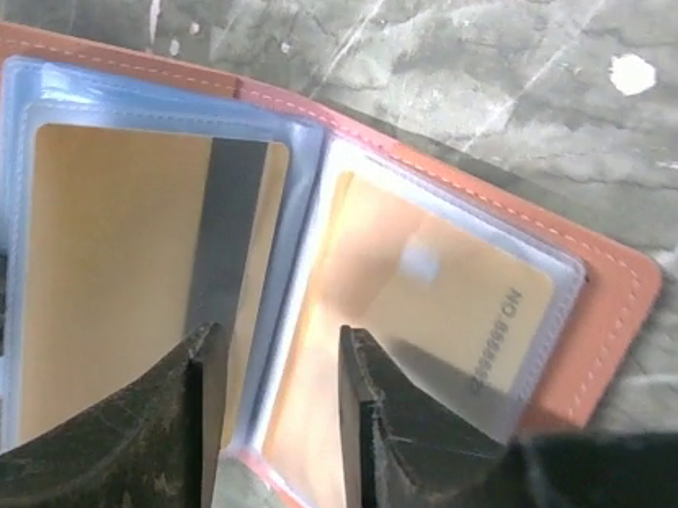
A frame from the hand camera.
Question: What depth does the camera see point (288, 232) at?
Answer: roughly 17.2 cm

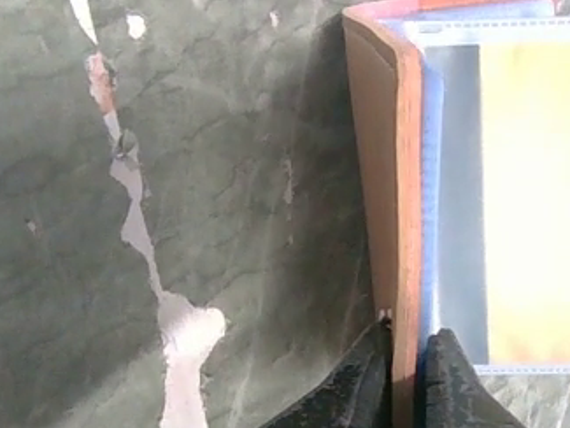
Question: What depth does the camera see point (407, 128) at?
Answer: roughly 12.3 cm

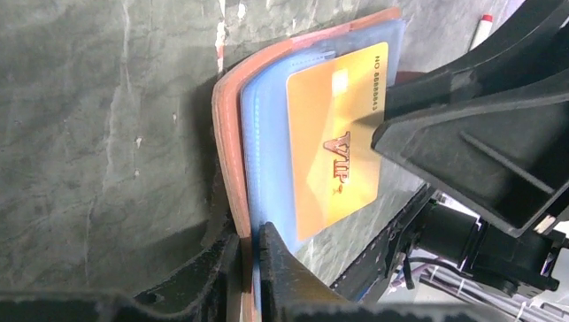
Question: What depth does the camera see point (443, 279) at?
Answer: roughly 77.9 cm

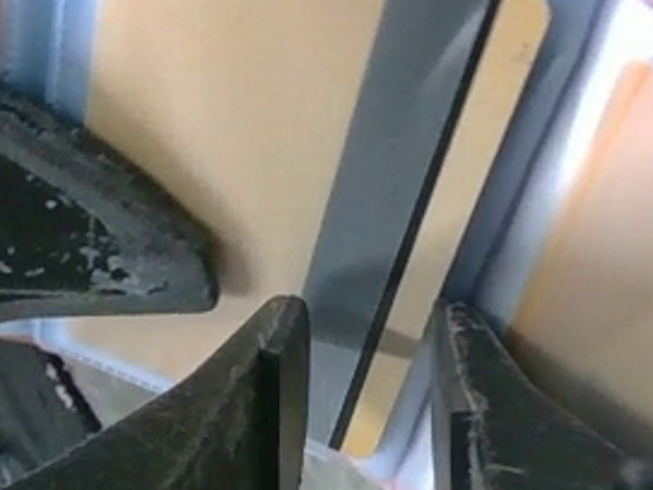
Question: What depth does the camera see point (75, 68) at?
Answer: roughly 14.1 cm

